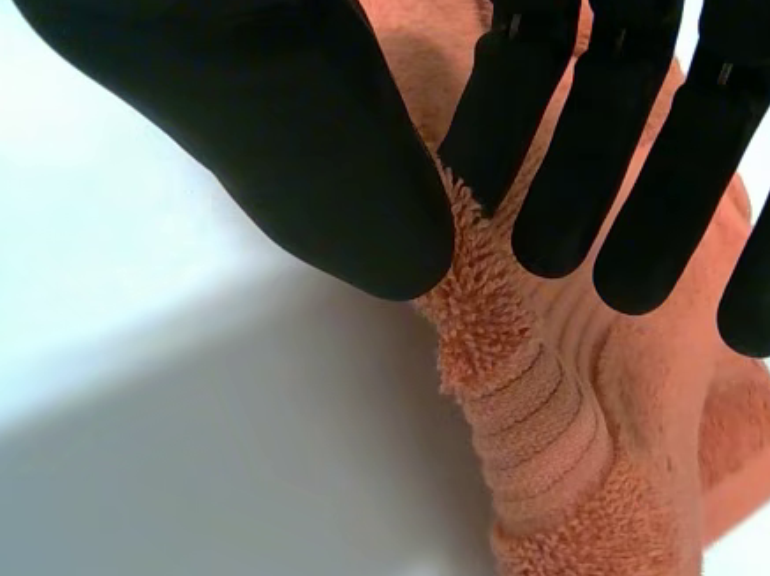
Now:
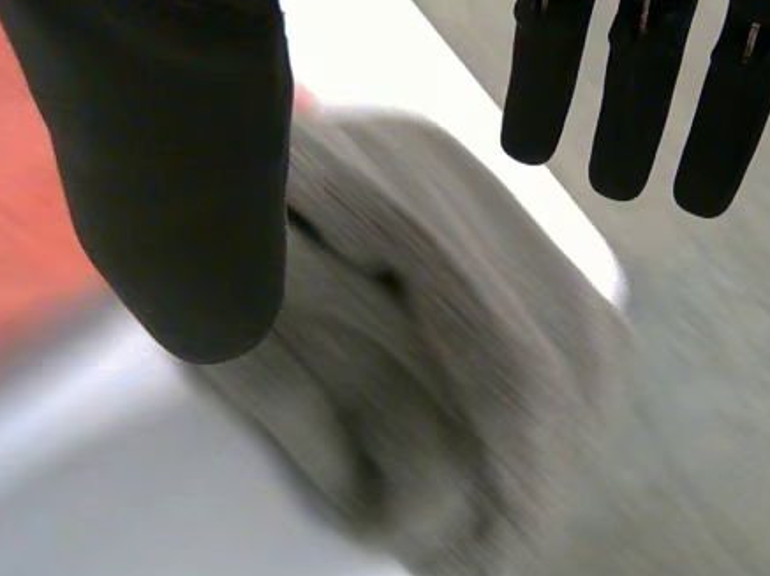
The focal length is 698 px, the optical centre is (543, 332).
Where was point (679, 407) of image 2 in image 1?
out of view
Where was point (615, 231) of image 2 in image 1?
out of view
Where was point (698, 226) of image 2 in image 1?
out of view
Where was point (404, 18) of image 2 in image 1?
out of view
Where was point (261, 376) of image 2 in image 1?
out of view
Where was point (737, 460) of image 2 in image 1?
out of view
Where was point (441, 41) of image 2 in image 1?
out of view
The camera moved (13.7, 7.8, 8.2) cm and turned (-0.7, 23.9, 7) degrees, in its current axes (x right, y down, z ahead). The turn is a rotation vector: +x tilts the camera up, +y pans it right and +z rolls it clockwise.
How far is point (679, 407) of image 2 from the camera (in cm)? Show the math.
In image 1: out of view, so can't triangulate
Depth ≈ 72.6 cm
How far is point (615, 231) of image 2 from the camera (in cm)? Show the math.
In image 1: out of view, so can't triangulate
Depth ≈ 66.1 cm
